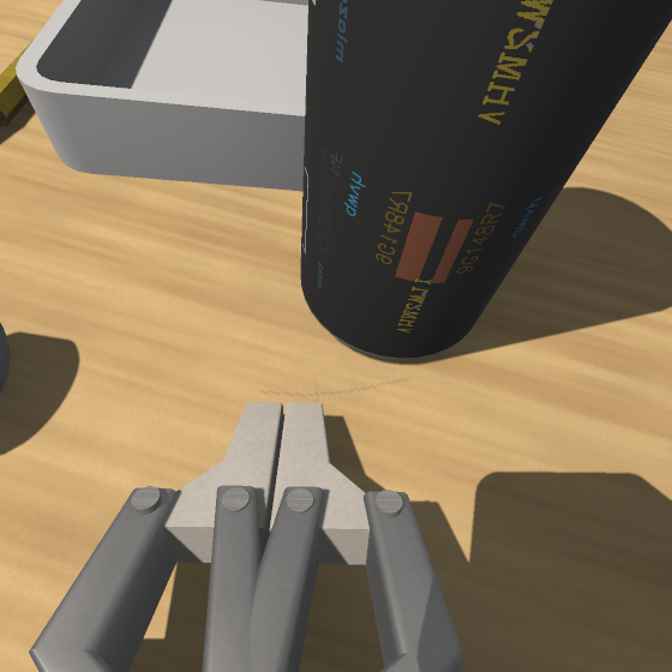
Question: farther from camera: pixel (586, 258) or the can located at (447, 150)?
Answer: pixel (586, 258)

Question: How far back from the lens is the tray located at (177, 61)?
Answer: 7.1 inches

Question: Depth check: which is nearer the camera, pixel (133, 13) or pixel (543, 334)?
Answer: pixel (543, 334)

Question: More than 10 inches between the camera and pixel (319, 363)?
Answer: no

